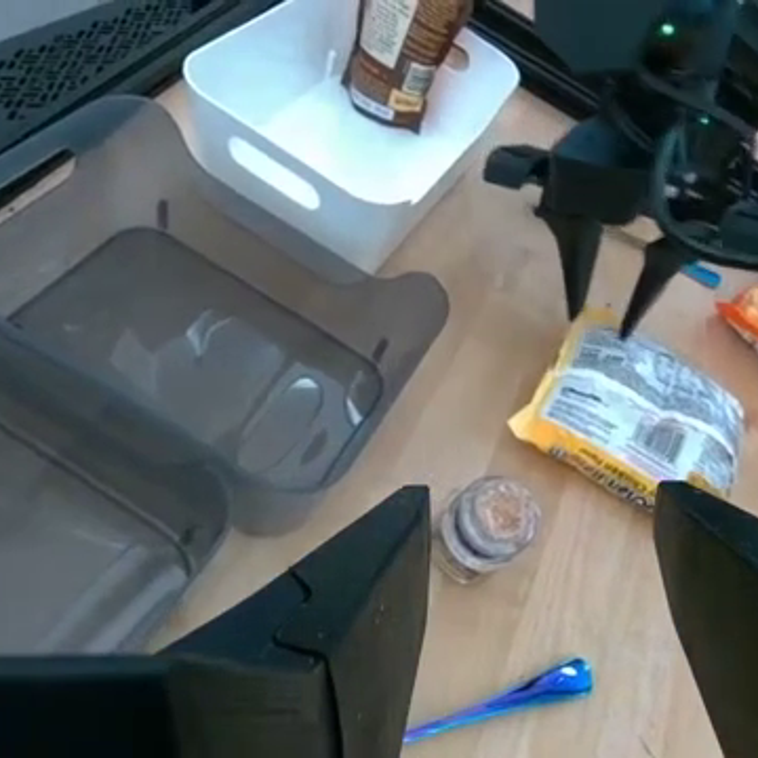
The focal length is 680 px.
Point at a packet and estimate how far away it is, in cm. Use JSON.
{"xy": [630, 417], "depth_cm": 39.7}
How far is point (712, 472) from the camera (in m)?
0.412
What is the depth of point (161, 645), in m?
0.289
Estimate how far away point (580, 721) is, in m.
0.337
